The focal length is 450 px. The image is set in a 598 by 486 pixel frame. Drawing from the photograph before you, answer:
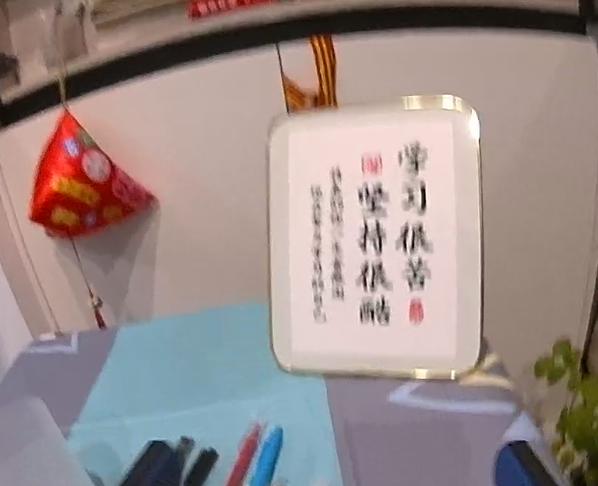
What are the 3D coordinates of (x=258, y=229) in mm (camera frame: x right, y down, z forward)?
(-64, -22, 729)

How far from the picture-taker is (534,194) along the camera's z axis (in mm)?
693

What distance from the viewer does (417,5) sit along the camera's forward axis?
2.025 feet

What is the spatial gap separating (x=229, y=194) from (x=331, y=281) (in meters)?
0.354

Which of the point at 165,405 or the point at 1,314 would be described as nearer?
the point at 165,405

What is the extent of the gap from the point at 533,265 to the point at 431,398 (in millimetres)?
512

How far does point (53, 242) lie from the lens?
0.739 metres

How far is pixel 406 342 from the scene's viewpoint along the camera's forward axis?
1.232ft

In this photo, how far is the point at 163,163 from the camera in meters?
0.689

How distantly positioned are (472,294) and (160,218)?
52.7cm

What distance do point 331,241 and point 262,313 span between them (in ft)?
0.547

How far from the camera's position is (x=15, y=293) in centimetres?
71.9

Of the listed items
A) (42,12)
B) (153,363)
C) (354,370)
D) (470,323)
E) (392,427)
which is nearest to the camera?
(392,427)

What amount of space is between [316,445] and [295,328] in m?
0.118

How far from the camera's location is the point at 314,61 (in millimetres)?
632

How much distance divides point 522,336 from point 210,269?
59.9 centimetres

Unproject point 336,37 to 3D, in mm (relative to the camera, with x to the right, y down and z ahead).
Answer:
(50, -309, 628)

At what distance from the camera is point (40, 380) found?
1.539 ft

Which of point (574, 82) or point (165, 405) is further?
point (574, 82)

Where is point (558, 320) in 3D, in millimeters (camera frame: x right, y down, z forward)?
(511, 138, 781)

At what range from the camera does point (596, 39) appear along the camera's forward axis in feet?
1.939

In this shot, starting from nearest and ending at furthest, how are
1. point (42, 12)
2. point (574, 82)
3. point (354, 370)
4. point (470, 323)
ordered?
point (470, 323), point (354, 370), point (574, 82), point (42, 12)

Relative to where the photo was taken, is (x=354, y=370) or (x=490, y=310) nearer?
(x=354, y=370)
